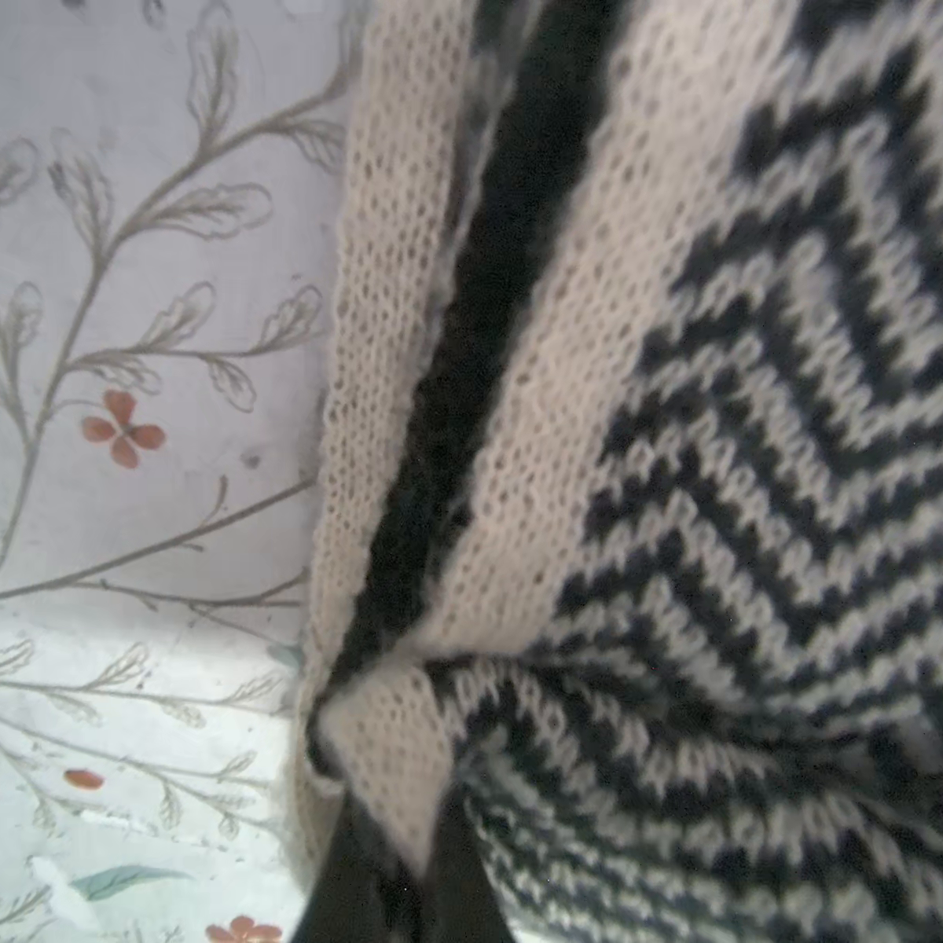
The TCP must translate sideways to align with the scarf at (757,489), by 4.7 cm right.
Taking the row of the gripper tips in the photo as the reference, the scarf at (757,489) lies above it.
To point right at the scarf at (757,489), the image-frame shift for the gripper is up.
